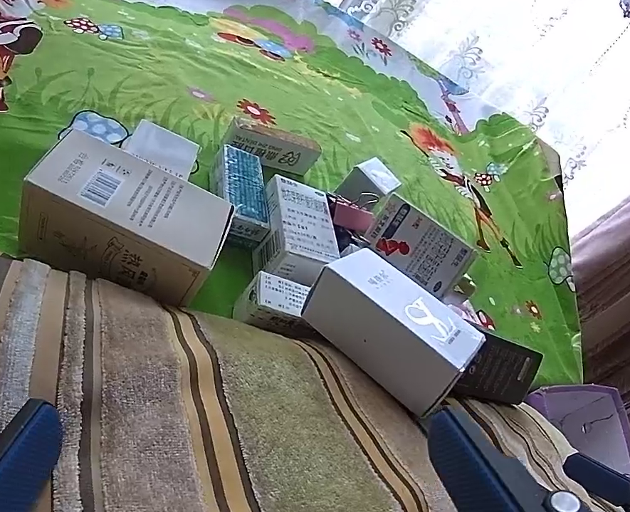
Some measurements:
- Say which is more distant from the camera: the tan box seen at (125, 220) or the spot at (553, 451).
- The spot at (553, 451)
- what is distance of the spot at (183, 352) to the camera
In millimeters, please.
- Approx. 150 millimeters
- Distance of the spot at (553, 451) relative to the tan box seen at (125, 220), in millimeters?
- Approx. 283 millimeters
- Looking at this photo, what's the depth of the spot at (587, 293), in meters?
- Approx. 1.189 meters
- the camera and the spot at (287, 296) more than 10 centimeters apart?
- Yes
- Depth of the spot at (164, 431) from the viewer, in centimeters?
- Approx. 11.4 centimeters
